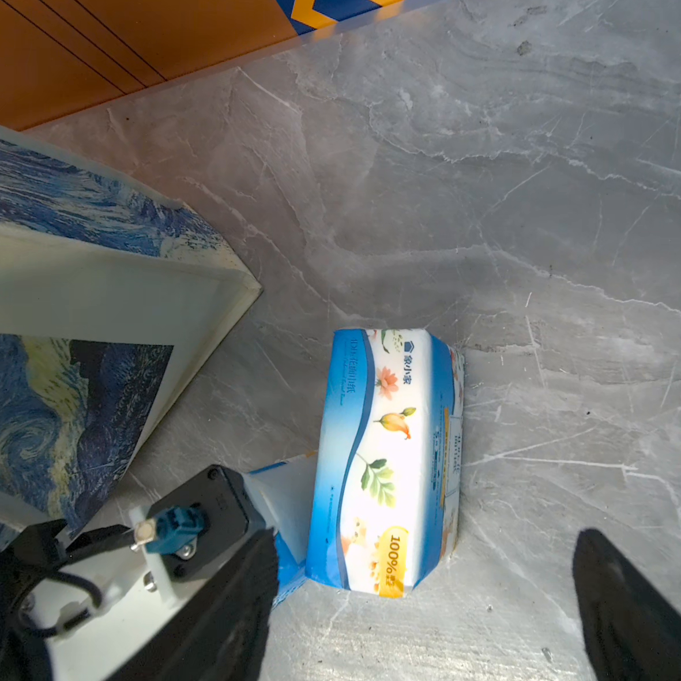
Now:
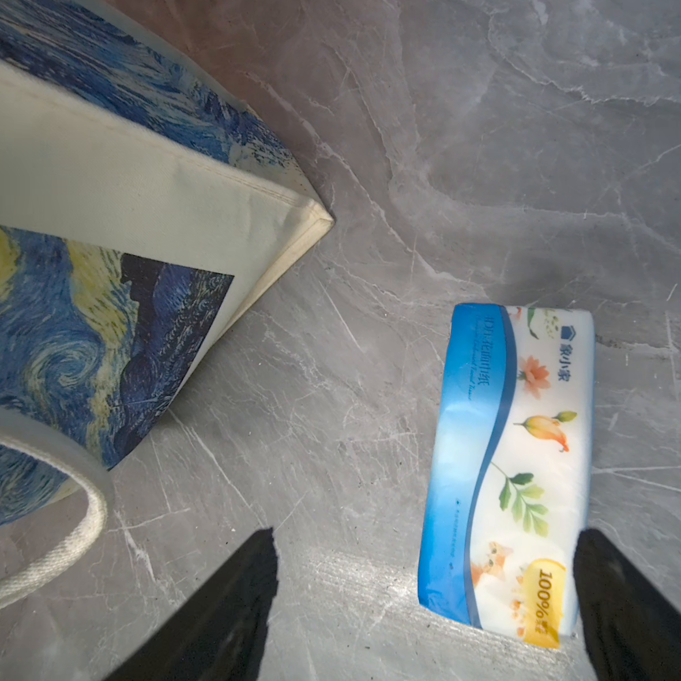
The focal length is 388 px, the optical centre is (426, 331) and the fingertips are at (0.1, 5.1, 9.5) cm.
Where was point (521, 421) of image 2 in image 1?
[378, 419]
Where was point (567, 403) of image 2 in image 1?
[410, 401]
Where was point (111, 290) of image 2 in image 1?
[62, 371]
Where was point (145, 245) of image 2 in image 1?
[89, 331]
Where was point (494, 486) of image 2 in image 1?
[357, 472]
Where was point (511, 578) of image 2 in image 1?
[371, 545]
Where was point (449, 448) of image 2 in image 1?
[326, 448]
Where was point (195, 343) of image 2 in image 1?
[144, 409]
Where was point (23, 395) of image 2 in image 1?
out of view
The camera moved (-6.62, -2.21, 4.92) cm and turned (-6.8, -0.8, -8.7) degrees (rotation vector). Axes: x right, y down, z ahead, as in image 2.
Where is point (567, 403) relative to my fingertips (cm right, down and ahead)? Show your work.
In image 1: (410, 401)
Lens distortion: small
Without the rotation = (410, 401) rotated by (6.8, 0.8, 8.7) degrees = (409, 352)
Parallax in x = 409 - 567 = -158 px
Pixels from centre = 409 - 426 = -17 px
Depth = (focal length × move right - pixels from centre × move ahead) / parallax = (388 × (-6.62) - (-17) × 4.92) / (-158) = (-2568.56 - (-83.64)) / (-158) = -2484.92 / (-158) = 15.7 cm
Right of the camera = (x - centre x) × depth / focal length = (567 - 426) × 15.7 / 388 = 5.7 cm
Down from the camera = (y - centre y) × depth / focal length = (403 - 331) × 15.7 / 388 = 2.9 cm
Offset = (right, down, depth) - fingertips = (5.7, 2.9, 15.7) - (0.1, 5.1, 9.5) = (5.6, -2.2, 6.2) cm
Would the fingertips close on that exact spot? no
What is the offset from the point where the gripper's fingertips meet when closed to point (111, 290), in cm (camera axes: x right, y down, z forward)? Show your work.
In image 1: (62, 371)
Lens distortion: small
Without the rotation = (62, 371) rotated by (6.8, 0.8, 8.7) degrees = (73, 270)
Parallax in x = 73 - 111 = -38 px
Pixels from centre = 73 - 426 = -353 px
Depth = (focal length × move right - pixels from centre × move ahead) / parallax = (388 × (-6.62) - (-353) × 4.92) / (-38) = (-2568.56 - (-1736.76)) / (-38) = -831.8 / (-38) = 21.9 cm
Right of the camera ≈ -17.9 cm
Down from the camera ≈ -2.1 cm
Offset = (right, down, depth) - fingertips = (-17.9, -2.1, 21.9) - (0.1, 5.1, 9.5) = (-18.0, -7.2, 12.4) cm
Would the fingertips close on that exact spot? no
